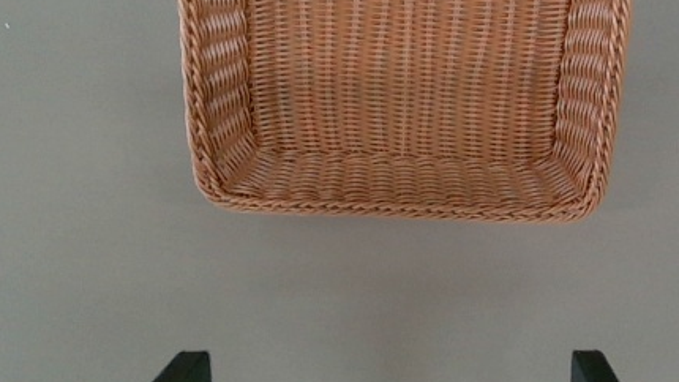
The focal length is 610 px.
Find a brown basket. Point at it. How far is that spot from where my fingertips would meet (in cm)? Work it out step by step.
Where the fingertips would meet: pixel (392, 364), depth ≈ 16.4 cm
Brown basket: pixel (389, 62), depth ≈ 53.4 cm
Forward = object depth − fingertip depth = 53.4 − 16.4 = 37.0 cm
Right of the fingertips ≈ -2.6 cm
Down from the fingertips ≈ -12.4 cm
Total distance = √(forward² + right² + down²) = √(37.0² + (-2.6)² + (-12.4)²) = 39.1 cm
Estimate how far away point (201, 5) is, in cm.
46.5
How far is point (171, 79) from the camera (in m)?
0.535
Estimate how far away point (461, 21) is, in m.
0.526
